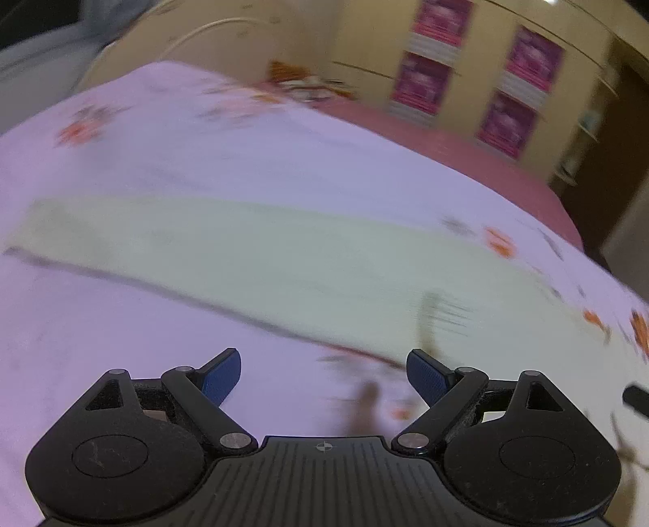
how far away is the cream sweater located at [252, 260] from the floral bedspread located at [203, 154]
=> 0.162 meters
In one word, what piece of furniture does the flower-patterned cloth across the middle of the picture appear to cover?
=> Bed
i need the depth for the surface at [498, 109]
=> 1.686 meters
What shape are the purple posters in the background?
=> Rectangular
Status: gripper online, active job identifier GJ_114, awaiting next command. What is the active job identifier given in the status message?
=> GJ_114
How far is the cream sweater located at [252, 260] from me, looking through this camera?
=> 0.210 meters
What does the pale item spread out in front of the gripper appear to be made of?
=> It appears to be made of soft fabric.
